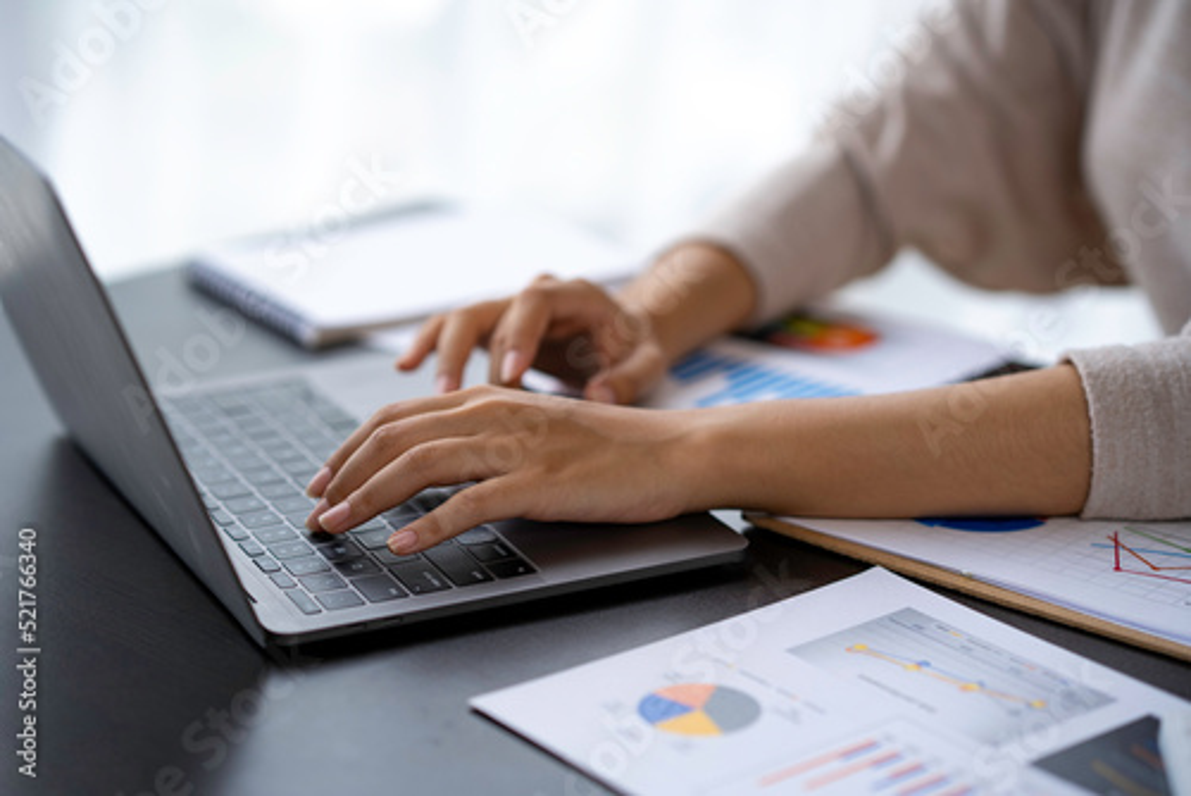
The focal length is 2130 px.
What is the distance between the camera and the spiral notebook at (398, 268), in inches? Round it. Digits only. 53
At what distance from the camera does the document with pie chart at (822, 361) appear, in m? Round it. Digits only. 1.19
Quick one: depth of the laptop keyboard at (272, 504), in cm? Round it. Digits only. 97
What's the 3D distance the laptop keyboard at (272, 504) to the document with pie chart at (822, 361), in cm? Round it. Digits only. 36
